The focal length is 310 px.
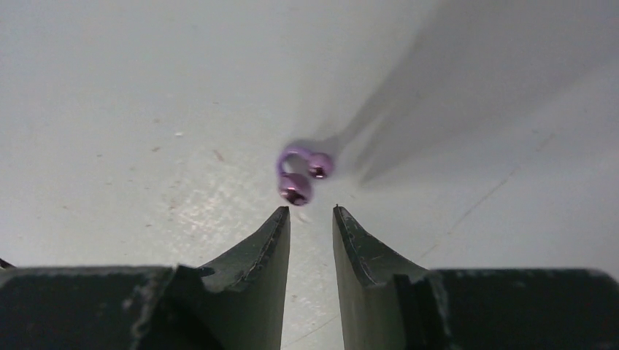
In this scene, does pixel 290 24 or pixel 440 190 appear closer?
pixel 290 24

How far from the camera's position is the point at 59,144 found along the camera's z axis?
0.187 m

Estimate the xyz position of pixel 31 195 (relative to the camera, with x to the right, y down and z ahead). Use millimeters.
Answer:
(-198, 13, 219)

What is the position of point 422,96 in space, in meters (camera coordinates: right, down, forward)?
(0.044, -0.032, 0.126)

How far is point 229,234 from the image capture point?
0.193 m

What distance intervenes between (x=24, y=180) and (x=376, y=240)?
0.802 ft

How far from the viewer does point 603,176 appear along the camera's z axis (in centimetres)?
12.6

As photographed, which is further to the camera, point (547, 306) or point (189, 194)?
point (189, 194)

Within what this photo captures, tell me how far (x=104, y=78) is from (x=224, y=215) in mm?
94

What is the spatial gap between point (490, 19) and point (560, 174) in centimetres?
7.1

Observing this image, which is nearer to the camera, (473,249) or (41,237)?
(473,249)

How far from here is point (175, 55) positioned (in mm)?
141

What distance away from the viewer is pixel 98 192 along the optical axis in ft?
0.660

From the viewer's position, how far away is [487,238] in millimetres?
153

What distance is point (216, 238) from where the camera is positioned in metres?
0.198

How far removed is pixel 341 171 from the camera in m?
0.153

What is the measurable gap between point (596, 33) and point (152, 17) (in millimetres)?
168

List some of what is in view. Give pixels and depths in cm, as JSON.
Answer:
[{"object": "glossy pale purple earbud", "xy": [299, 176], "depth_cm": 15.9}, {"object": "pale grey-green desk", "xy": [110, 109], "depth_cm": 16.5}]
